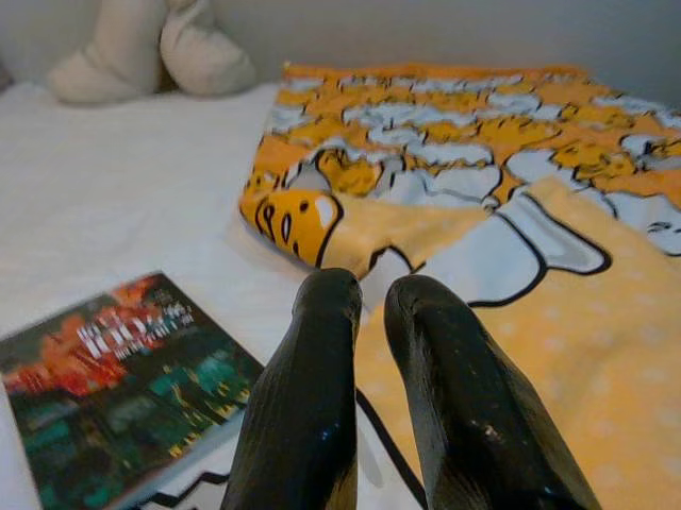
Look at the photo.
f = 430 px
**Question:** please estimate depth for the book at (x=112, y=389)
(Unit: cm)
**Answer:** It's 29 cm away.

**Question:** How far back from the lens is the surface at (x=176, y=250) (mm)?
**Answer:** Looks like 465 mm.

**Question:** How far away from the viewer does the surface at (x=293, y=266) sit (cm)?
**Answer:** 43 cm, roughly.

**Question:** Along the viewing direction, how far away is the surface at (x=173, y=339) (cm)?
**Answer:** Maybe 33 cm.

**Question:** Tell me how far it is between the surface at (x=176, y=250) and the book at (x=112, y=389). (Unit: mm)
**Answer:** 199 mm

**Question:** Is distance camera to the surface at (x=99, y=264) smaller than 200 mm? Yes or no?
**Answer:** no

